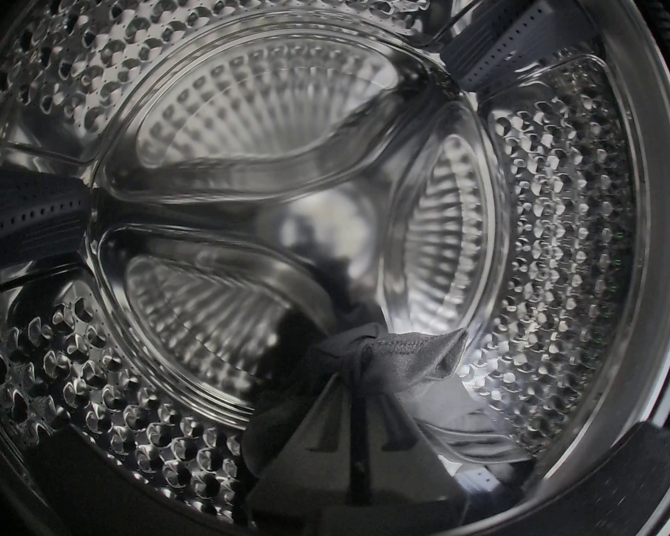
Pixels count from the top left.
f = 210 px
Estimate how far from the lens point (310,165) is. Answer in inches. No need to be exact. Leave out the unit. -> 7
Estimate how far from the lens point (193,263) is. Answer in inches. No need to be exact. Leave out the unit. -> 7
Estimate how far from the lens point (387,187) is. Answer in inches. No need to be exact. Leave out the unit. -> 7
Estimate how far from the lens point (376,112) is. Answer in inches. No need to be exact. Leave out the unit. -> 7
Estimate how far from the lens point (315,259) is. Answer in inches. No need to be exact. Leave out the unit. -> 7
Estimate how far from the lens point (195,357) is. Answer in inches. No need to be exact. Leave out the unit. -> 8
